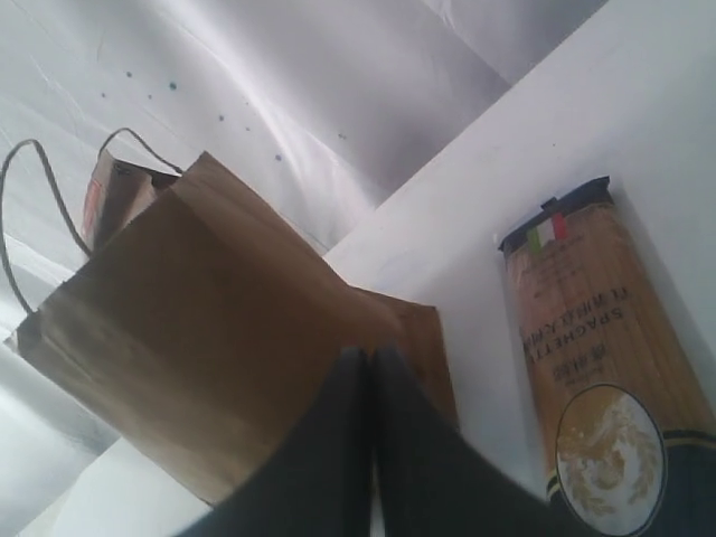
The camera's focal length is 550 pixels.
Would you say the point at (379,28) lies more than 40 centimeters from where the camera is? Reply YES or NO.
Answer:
YES
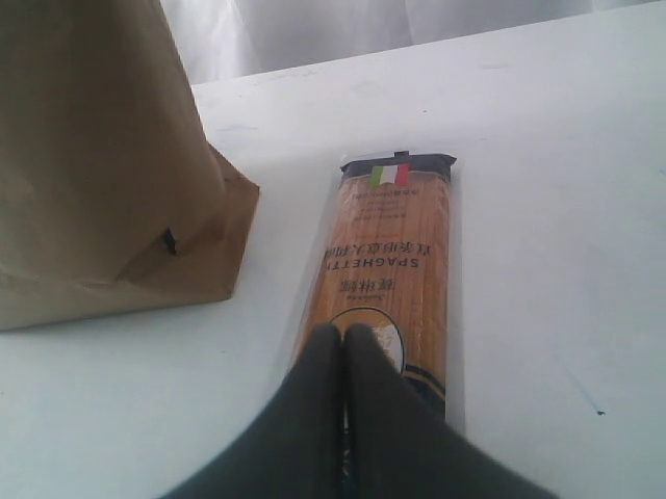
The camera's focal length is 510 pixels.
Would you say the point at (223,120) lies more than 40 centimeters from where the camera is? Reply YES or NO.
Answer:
YES
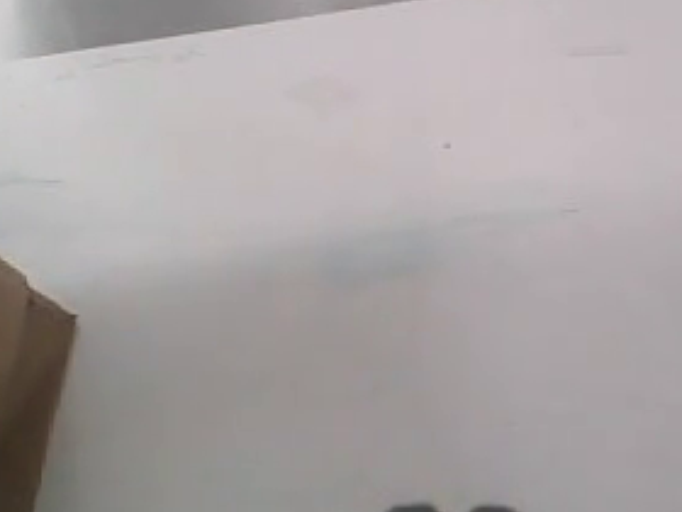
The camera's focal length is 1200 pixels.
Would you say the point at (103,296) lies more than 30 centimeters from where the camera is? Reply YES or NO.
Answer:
YES
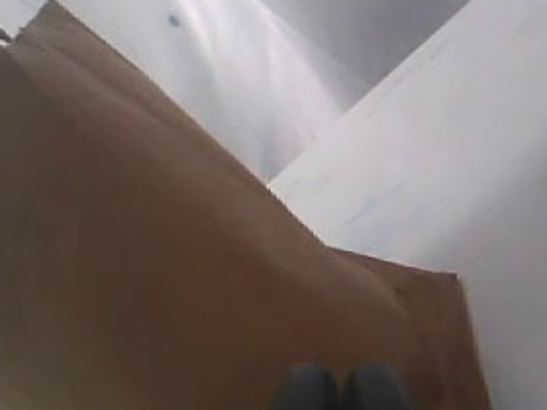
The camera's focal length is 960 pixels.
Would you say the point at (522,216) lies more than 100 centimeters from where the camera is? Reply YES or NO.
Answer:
NO
